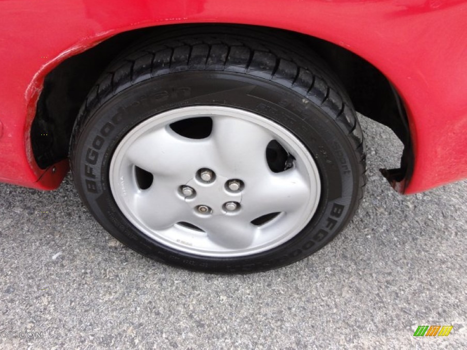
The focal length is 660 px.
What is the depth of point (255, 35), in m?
1.235
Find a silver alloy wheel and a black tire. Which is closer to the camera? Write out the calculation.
Silver alloy wheel: at (214, 196), depth: about 136.7 cm
Black tire: at (235, 85), depth: about 120.5 cm
Depths: 120.5 < 136.7
Answer: black tire
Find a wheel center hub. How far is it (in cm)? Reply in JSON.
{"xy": [212, 196], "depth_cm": 136.7}
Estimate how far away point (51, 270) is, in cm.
153.1
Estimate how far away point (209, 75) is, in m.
1.203
